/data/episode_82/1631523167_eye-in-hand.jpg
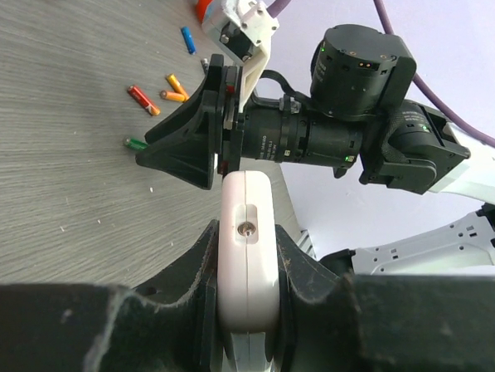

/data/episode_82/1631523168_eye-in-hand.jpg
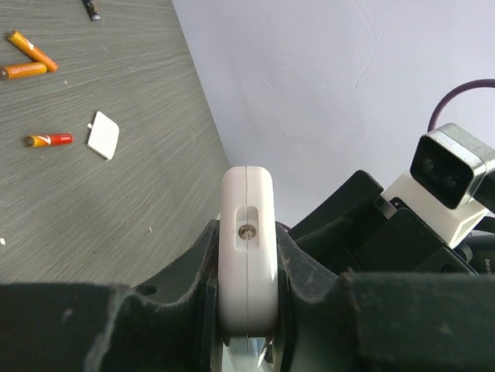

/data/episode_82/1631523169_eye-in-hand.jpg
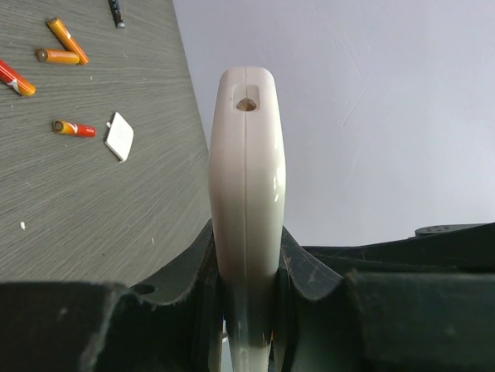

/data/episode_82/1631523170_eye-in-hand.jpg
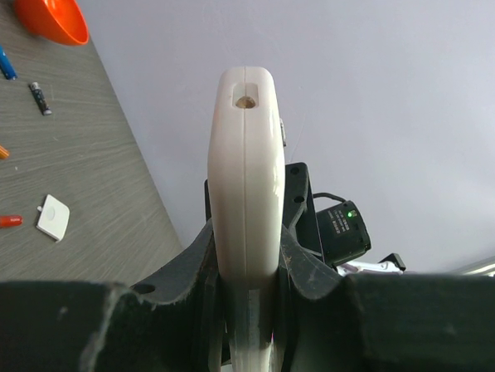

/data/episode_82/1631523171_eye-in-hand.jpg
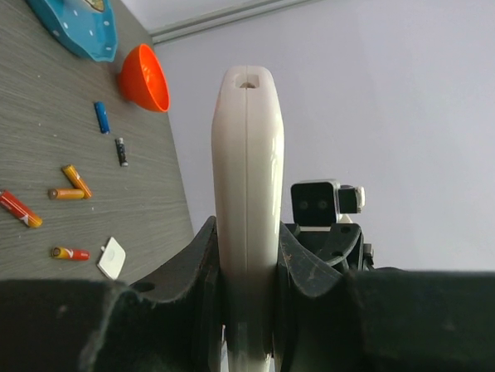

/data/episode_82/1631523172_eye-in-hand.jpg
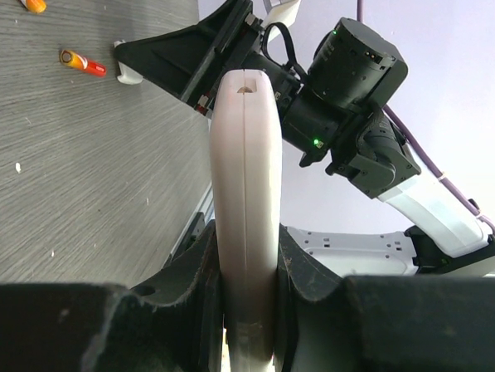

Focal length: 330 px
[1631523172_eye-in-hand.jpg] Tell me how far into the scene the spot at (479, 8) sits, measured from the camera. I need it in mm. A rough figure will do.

around 610 millimeters

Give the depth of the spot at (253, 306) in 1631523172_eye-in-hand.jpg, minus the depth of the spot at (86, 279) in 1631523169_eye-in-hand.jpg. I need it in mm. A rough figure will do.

-174 millimeters

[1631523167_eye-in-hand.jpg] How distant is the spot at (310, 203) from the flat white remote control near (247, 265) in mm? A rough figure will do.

around 786 millimeters

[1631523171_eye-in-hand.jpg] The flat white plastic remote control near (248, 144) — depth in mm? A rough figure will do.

around 76 millimeters

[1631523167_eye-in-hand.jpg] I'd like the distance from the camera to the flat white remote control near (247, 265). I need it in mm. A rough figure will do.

around 87 millimeters

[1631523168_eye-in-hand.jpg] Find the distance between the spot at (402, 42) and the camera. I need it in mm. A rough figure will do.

around 621 millimeters

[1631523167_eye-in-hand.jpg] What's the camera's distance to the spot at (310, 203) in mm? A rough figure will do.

around 855 millimeters

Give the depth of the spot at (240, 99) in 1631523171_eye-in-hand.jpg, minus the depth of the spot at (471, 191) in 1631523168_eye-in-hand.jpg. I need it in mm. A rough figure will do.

-109 millimeters

